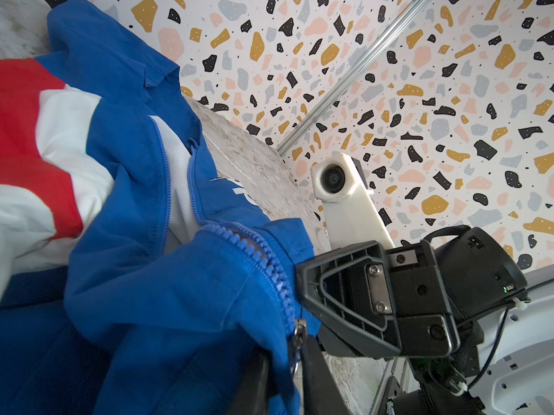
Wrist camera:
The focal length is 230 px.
- Give me the depth of the spot at pixel <60, 366>. Give it in inches.
- 5.2 inches
- Between the spot at pixel <457, 347> and the spot at pixel <371, 378>, which is further from where the shot was taken?
- the spot at pixel <371, 378>
- Can you tell how far the spot at pixel <289, 193> is from the camera (inches)?
- 27.8 inches
- So how far is the spot at pixel <371, 378> from the spot at pixel <60, 366> (inches)?
- 18.6 inches
- Guess how far the spot at pixel <163, 221> is from the lens. Give it in inches.
- 8.9 inches
